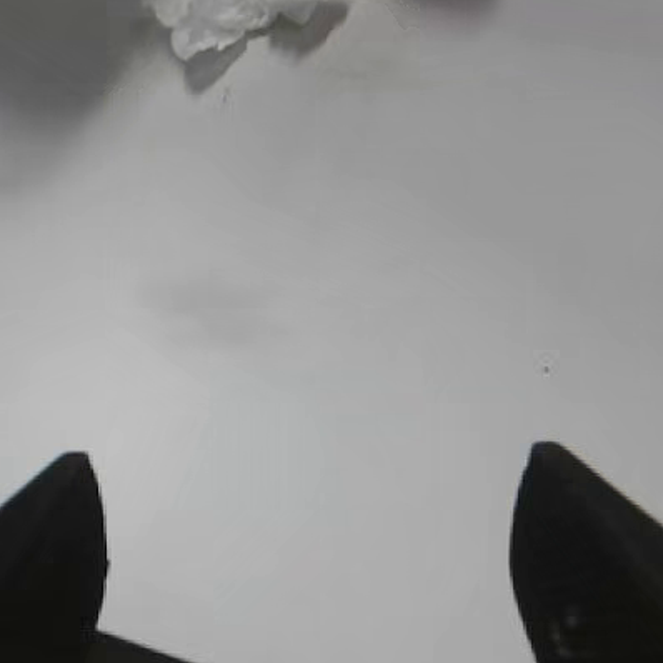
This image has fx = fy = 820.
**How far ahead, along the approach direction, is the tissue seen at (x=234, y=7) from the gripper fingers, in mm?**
327 mm

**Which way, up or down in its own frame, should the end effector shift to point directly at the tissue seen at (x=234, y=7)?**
up

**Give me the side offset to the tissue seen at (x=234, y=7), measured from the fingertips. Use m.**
left 0.033 m

